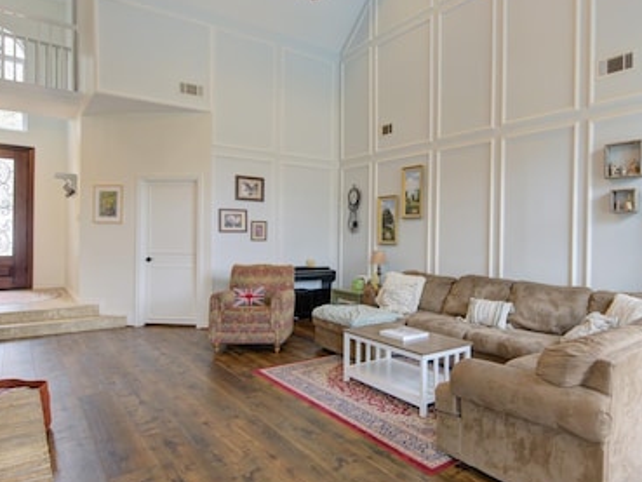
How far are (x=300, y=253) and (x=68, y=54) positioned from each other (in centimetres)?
429

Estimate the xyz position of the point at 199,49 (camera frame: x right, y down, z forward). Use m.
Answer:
(-1.59, -2.60, 6.38)

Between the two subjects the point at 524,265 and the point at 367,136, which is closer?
the point at 524,265

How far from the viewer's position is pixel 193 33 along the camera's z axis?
6332mm

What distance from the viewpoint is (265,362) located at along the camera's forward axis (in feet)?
15.4

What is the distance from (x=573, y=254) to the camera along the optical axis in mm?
4065

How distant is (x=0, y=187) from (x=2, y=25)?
2.48 meters

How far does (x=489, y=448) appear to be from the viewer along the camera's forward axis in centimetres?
230

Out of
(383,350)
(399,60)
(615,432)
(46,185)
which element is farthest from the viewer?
(46,185)

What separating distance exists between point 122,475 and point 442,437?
1.79 metres

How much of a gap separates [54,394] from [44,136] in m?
5.91

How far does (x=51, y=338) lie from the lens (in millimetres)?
5930

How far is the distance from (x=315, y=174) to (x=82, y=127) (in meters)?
3.26

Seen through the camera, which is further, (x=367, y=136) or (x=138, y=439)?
(x=367, y=136)

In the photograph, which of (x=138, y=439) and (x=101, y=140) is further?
(x=101, y=140)

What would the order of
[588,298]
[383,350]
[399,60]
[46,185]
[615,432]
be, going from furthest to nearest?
1. [46,185]
2. [399,60]
3. [383,350]
4. [588,298]
5. [615,432]

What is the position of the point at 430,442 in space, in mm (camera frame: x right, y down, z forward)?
(709, 1269, 2789)

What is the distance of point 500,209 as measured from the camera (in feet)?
15.6

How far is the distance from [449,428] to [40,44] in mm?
7405

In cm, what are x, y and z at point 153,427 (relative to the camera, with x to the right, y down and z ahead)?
(-110, 126, 326)

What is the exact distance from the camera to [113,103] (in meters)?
6.16

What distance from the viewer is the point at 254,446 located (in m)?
2.91

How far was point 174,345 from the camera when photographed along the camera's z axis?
5.47 meters
